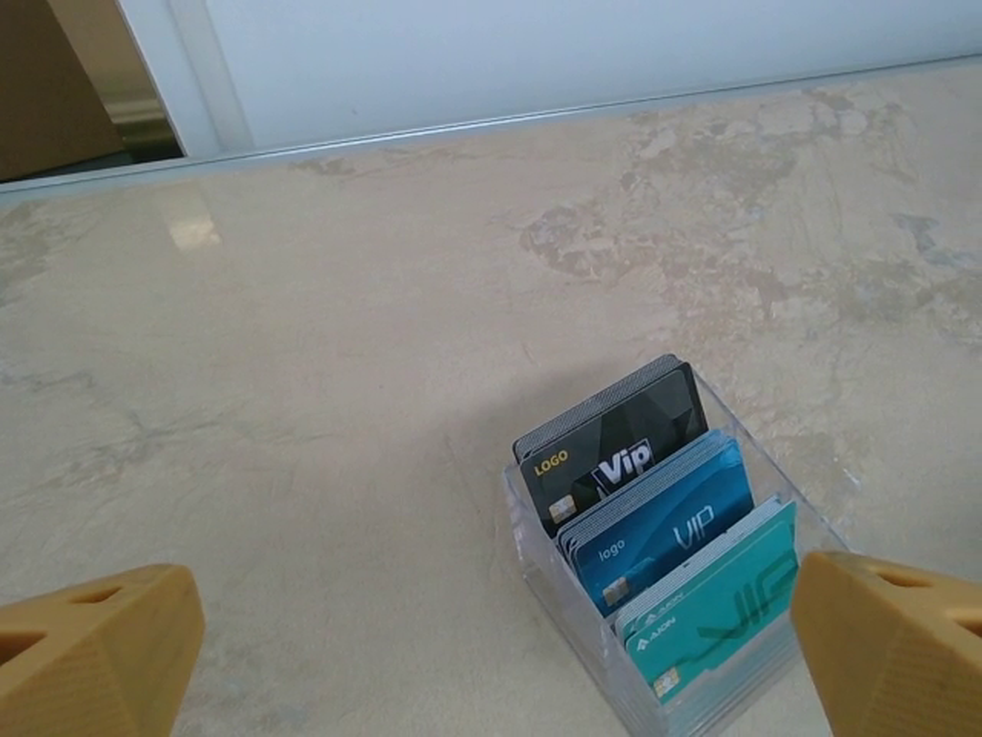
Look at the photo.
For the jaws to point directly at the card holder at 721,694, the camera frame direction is down.
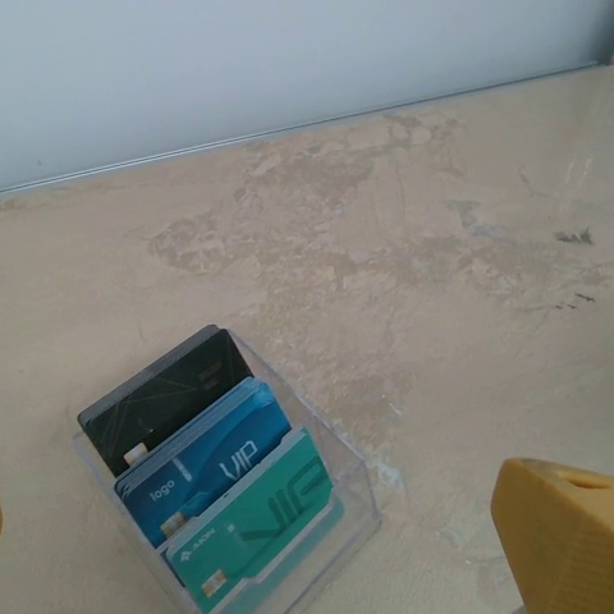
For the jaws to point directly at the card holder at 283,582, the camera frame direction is down.
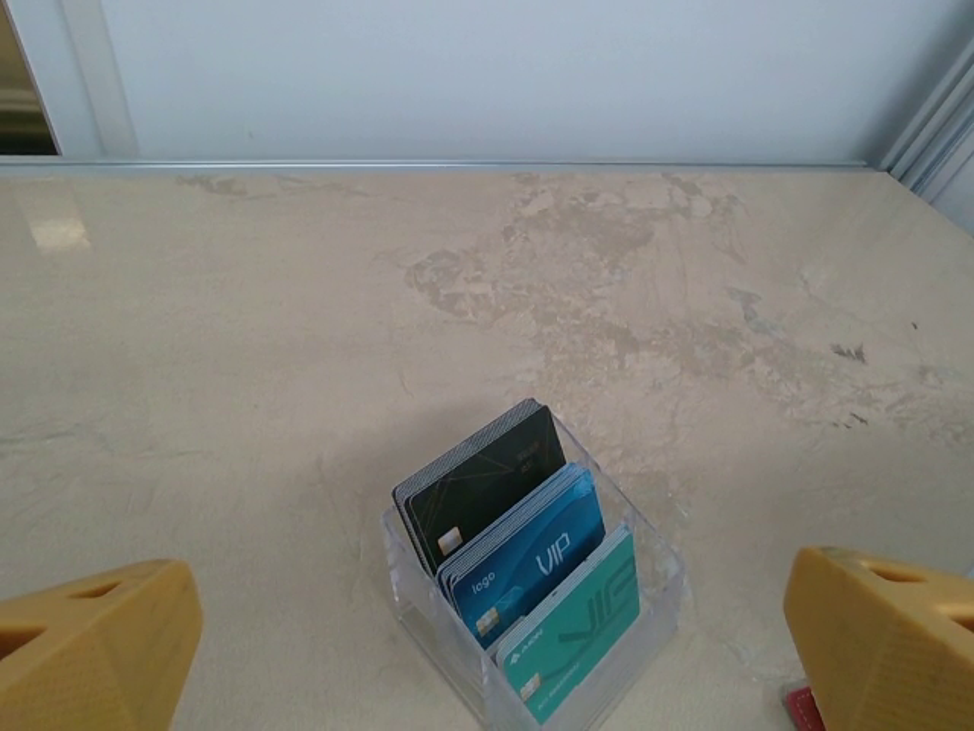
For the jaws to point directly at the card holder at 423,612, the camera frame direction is down.
